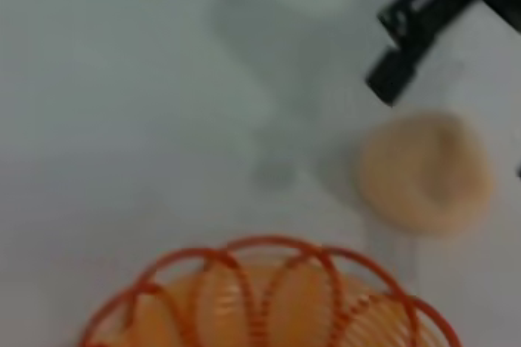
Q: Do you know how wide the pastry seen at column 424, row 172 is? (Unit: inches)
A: 2.6
